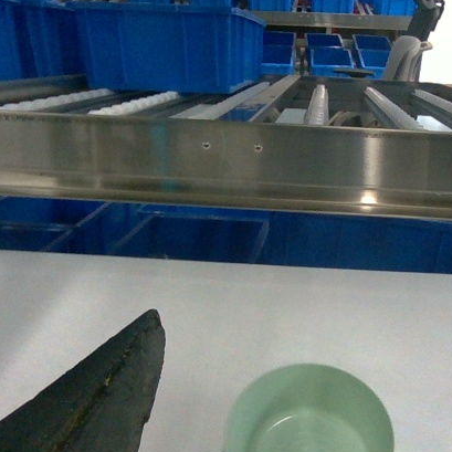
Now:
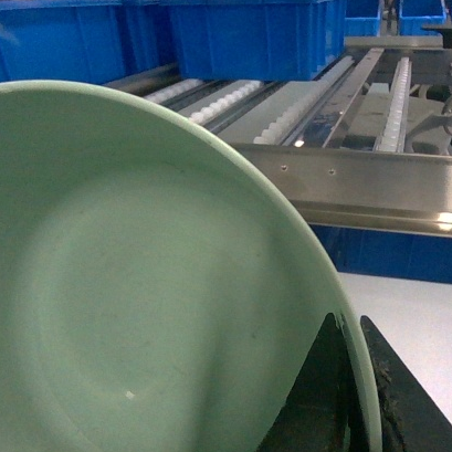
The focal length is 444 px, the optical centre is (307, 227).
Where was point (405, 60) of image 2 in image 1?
[320, 86]
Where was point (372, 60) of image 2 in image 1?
[290, 80]
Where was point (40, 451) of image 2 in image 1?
out of view
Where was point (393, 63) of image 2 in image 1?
[310, 89]
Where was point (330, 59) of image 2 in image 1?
[248, 81]
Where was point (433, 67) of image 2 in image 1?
[348, 95]
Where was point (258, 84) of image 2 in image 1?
[174, 94]
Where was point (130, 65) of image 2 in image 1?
[29, 70]
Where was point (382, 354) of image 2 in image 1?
on the gripper
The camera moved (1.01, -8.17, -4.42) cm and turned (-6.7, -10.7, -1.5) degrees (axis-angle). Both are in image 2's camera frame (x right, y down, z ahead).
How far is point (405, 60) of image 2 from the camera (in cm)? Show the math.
Match in image 1: (320, 86)
Lens distortion: small
Without the rotation = (320, 86) rotated by (6.7, 10.7, 1.5) degrees = (412, 23)
Disparity in y = 23 - 60 = -37 px
Pixels from centre = 23 - 227 = -204 px
Depth = (focal length · move down - pixels from centre · move ahead) / disparity = (444 · (-8.17) - (-204) · (-4.42)) / (-37) = (-3627.48 - 901.68) / (-37) = -4529.16 / (-37) = 122.4 cm
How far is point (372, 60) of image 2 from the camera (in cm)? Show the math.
Match in image 1: (290, 80)
Lens distortion: small
Without the rotation = (290, 80) rotated by (6.7, 10.7, 1.5) degrees = (380, 18)
Disparity in y = 18 - 60 = -42 px
Pixels from centre = 18 - 227 = -209 px
Depth = (focal length · move down - pixels from centre · move ahead) / disparity = (444 · (-8.17) - (-209) · (-4.42)) / (-42) = (-3627.48 - 923.78) / (-42) = -4551.26 / (-42) = 108.4 cm
